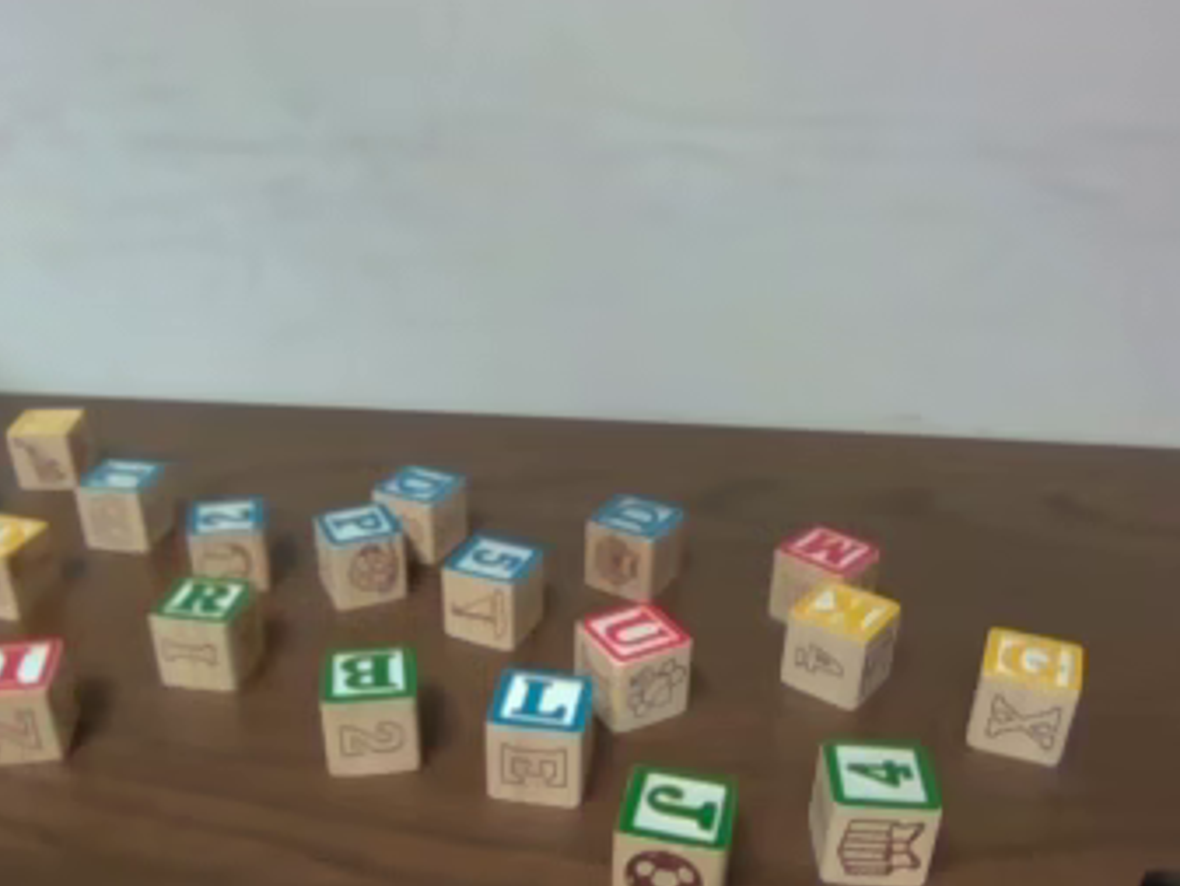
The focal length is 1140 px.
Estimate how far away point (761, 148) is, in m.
0.545
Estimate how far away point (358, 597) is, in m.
0.459
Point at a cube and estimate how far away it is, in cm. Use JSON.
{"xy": [681, 807], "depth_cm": 31.5}
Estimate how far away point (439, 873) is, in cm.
33.6
